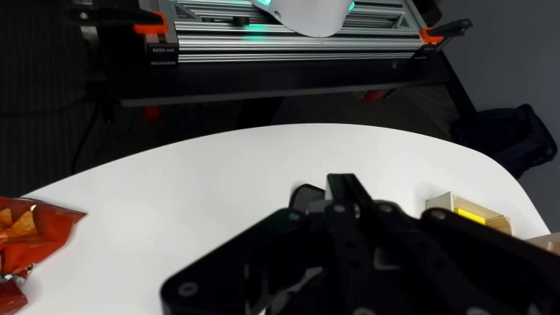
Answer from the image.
Q1. Can you tell how much farther the camera is from point x=530, y=135 than from point x=78, y=64?
Options: 96.2 centimetres | 21.5 centimetres | 58.4 centimetres | 35.4 centimetres
A1. 21.5 centimetres

Q2. Guess how far point x=155, y=232 is from the lens.
Options: 42.2 centimetres | 67.8 centimetres | 26.3 centimetres
A2. 42.2 centimetres

Q3. What's the depth of point x=27, y=72 in this frame?
Options: 38.0 centimetres | 67.3 centimetres | 21.5 centimetres | 119.3 centimetres
A3. 119.3 centimetres

Q4. Work out how far point x=543, y=210 is from the camera's viewpoint.
Options: 316.2 centimetres | 155.9 centimetres | 76.9 centimetres | 641.4 centimetres
A4. 155.9 centimetres

Q5. Tell me the distance between the camera and point x=335, y=196.
Options: 7.4 centimetres | 51.1 centimetres | 26.8 centimetres | 14.1 centimetres
A5. 14.1 centimetres

Q6. 50 centimetres: is point x=62, y=138 farther than that from the camera?
Options: Yes | No
A6. Yes

